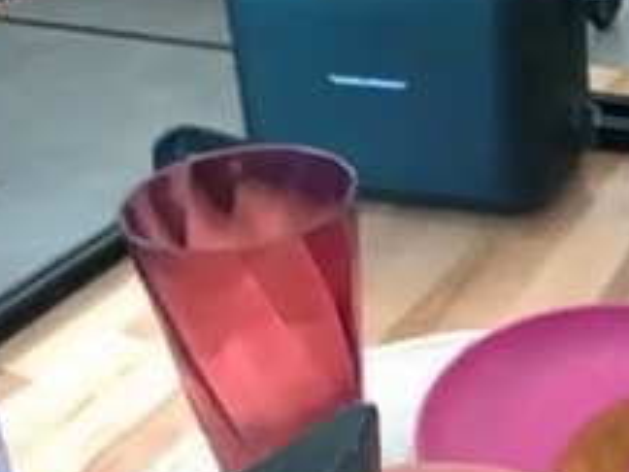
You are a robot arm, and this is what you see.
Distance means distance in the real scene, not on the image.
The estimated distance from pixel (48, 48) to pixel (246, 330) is 158 in.
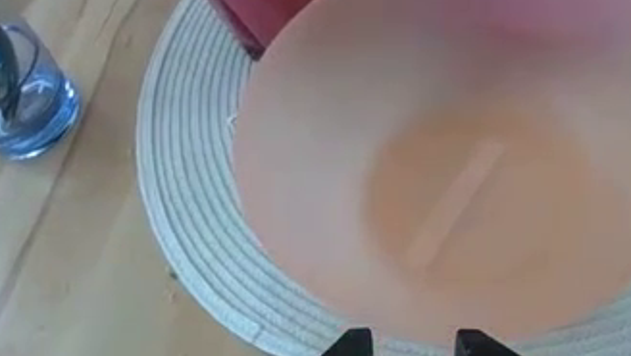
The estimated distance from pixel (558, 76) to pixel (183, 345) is 8 in.
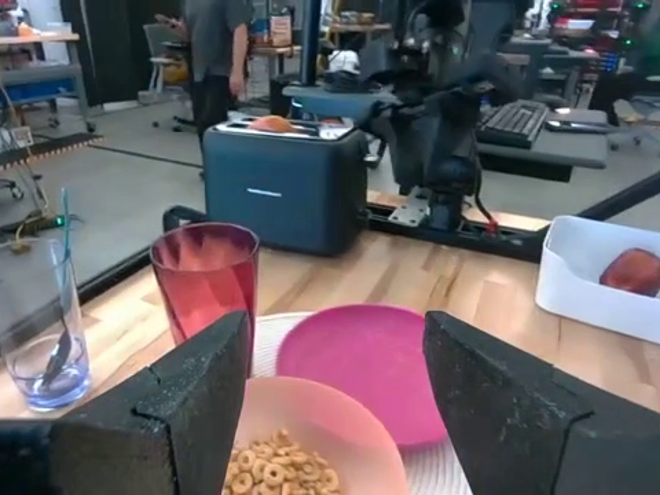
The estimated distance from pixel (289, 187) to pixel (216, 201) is 5 in.
